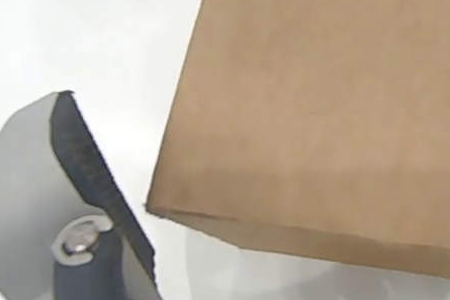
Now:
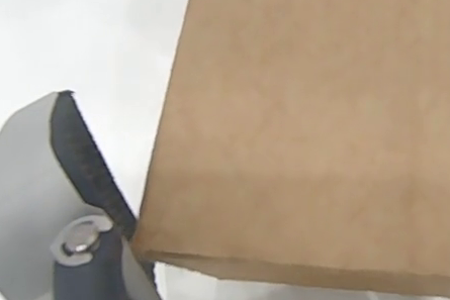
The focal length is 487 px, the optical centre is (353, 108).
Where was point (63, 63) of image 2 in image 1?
[94, 70]
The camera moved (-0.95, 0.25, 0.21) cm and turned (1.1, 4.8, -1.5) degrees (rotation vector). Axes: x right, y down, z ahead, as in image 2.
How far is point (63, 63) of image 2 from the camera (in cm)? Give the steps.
Same point in image 1: (94, 70)
Lens distortion: too large to triangulate
Estimated depth ≈ 18.6 cm
